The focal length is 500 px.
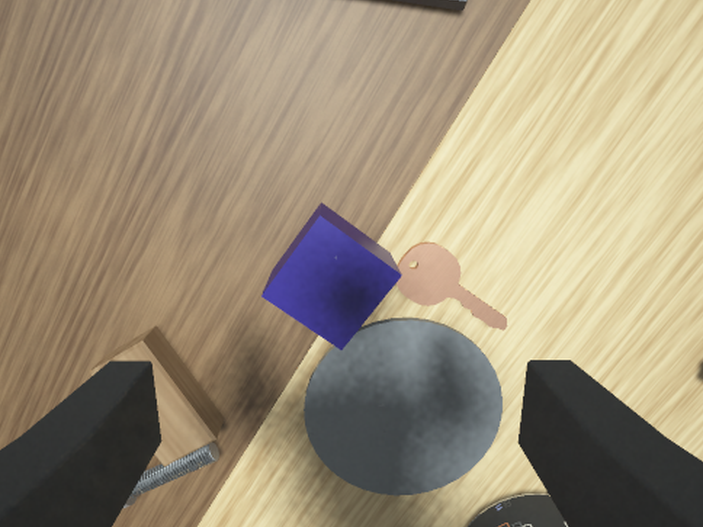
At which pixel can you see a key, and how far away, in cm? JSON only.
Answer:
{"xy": [440, 282], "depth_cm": 22.2}

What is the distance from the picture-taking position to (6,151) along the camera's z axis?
204 millimetres

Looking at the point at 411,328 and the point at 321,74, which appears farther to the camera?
the point at 411,328

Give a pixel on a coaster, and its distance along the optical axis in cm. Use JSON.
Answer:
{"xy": [403, 407], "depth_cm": 23.6}

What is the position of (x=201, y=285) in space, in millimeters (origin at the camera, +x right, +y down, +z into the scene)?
(-69, 10, 222)

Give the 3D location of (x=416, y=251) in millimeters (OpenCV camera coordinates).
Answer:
(28, -5, 218)

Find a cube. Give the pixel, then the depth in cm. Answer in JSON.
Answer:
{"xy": [331, 278], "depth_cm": 18.4}

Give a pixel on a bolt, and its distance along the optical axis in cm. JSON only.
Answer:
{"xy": [175, 471], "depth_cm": 23.2}

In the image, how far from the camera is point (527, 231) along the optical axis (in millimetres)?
222

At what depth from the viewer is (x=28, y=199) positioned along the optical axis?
0.686 feet

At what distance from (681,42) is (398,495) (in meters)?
0.236

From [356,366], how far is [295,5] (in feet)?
0.504

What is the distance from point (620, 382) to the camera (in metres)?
0.243

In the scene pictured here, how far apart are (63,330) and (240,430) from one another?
9.7 centimetres

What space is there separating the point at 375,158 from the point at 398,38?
0.047 meters

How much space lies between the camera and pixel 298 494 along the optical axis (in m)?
0.251

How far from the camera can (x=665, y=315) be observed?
23.5cm

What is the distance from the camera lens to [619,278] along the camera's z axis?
0.752 feet

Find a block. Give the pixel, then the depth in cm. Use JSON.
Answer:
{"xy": [175, 394], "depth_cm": 21.2}

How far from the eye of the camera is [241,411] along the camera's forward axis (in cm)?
23.9
